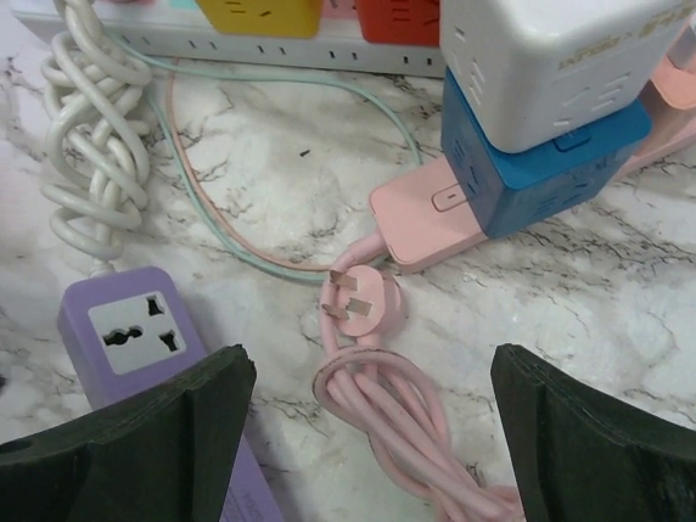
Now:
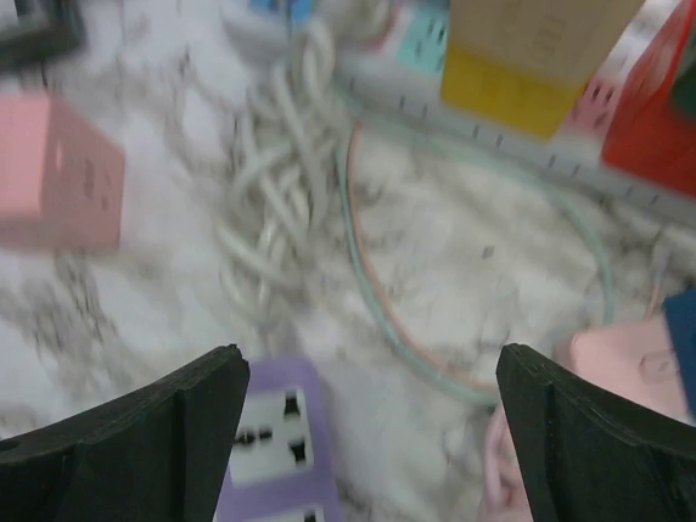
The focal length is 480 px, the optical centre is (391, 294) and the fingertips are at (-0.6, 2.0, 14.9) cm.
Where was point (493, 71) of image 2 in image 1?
out of view
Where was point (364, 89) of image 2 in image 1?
[160, 44]
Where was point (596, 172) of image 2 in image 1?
[372, 52]
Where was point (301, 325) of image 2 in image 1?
[155, 258]
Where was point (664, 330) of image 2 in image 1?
[448, 169]
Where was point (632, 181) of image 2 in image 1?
[402, 51]
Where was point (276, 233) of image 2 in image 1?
[104, 182]
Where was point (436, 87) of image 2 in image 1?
[208, 21]
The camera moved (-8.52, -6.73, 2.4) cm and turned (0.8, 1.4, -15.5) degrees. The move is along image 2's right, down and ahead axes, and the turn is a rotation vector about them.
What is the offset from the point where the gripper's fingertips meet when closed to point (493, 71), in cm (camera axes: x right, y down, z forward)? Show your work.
In image 1: out of view, so can't triangulate
Estimated depth ≈ 19.8 cm
Right of the camera = (x - centre x) * depth / focal length = (493 - 391) * 19.8 / 480 = 4.2 cm
Down from the camera = (y - centre y) * depth / focal length = (71 - 294) * 19.8 / 480 = -9.2 cm
Offset = (right, down, depth) - fingertips = (4.2, -9.2, 19.8) - (-0.6, 2.0, 14.9) = (4.8, -11.2, 4.9) cm
Is that point where the fingertips would close? no
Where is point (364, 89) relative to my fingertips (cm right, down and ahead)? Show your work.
In image 1: (160, 44)
Lens distortion: small
With the camera's turn undone = (160, 44) rotated by (-0.8, -1.4, 15.5) degrees = (222, -4)
Disparity in x = 222 - 364 = -142 px
Pixels from centre = 222 - 391 = -169 px
Depth = (focal length * move right - pixels from centre * move ahead) / disparity = (480 * (-8.52) - (-169) * 2.4) / (-142) = (-4089.6 - (-405.6)) / (-142) = -3684 / (-142) = 25.9 cm
Right of the camera = (x - centre x) * depth / focal length = (364 - 391) * 25.9 / 480 = -1.5 cm
Down from the camera = (y - centre y) * depth / focal length = (89 - 294) * 25.9 / 480 = -11.1 cm
Offset = (right, down, depth) - fingertips = (-1.5, -11.1, 25.9) - (-0.6, 2.0, 14.9) = (-0.9, -13.1, 11.0) cm
Is that point where the fingertips would close? no
